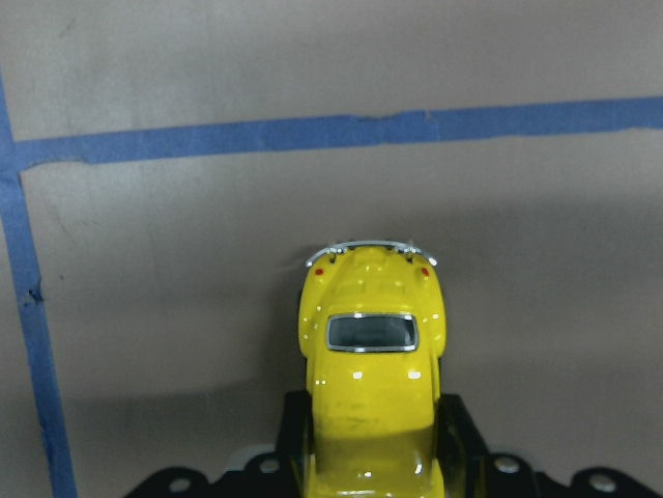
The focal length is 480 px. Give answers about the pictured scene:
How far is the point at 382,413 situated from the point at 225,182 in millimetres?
93

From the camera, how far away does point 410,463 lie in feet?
0.423

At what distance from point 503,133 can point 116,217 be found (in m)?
0.137

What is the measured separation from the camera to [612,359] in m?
0.169

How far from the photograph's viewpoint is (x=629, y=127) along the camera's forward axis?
0.155 metres

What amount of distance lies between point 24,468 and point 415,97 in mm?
209

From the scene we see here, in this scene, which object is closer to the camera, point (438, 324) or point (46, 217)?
point (438, 324)

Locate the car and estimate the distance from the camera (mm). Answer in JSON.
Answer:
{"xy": [373, 343], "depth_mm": 137}

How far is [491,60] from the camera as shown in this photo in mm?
154

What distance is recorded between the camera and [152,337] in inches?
7.04

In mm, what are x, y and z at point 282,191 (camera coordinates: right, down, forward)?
(-19, -20, 166)

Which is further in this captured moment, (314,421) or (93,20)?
(93,20)

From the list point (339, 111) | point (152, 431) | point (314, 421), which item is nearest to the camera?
point (314, 421)

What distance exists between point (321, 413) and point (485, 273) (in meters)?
0.075

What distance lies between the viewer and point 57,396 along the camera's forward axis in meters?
0.186

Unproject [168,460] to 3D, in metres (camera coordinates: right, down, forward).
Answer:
(-0.066, 0.083, 0.187)

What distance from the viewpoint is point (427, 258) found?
16.3 cm

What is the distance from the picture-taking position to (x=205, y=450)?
0.185m
